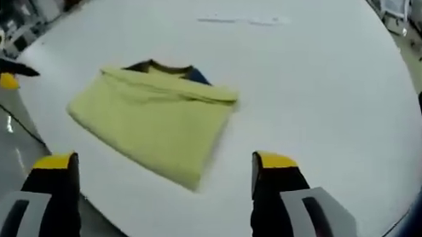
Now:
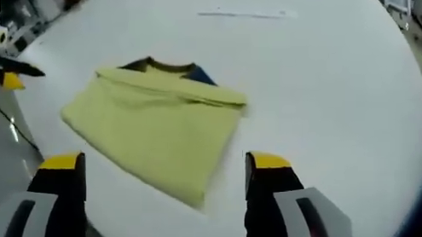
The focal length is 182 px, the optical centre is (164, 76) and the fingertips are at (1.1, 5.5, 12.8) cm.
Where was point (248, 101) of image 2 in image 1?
[239, 98]
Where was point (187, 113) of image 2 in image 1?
[186, 109]
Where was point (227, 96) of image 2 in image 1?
[221, 95]
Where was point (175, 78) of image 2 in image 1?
[174, 79]
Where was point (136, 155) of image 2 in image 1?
[139, 145]
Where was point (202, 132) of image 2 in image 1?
[198, 125]
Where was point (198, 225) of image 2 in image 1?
[194, 205]
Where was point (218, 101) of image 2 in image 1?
[213, 99]
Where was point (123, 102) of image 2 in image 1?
[127, 98]
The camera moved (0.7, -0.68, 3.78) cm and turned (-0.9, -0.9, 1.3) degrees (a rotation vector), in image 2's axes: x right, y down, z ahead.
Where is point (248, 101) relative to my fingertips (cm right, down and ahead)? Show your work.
Match in image 1: (239, 98)
Lens distortion: small
Corrected for the turn = (239, 98) rotated by (0.9, 0.9, -1.3) degrees = (243, 93)
Shift in y = 93 - 101 = -8 px, too small to triangulate
Depth by eye ≈ 25.9 cm
Right of the camera ≈ 13.0 cm
Down from the camera ≈ 4.0 cm
From the fingertips = (right, down, depth) - fingertips = (13.0, 4.0, 25.9) - (1.1, 5.5, 12.8) = (11.9, -1.5, 13.1) cm
Between the fingers? no
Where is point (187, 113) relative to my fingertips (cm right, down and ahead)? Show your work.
Match in image 1: (186, 109)
Lens distortion: small
Corrected for the turn = (186, 109) rotated by (0.9, 0.9, -1.3) degrees = (190, 106)
Shift in y = 106 - 113 = -7 px, too small to triangulate
Depth by eye ≈ 27.4 cm
Right of the camera ≈ 3.6 cm
Down from the camera ≈ 5.8 cm
From the fingertips = (right, down, depth) - fingertips = (3.6, 5.8, 27.4) - (1.1, 5.5, 12.8) = (2.5, 0.3, 14.6) cm
Between the fingers? no
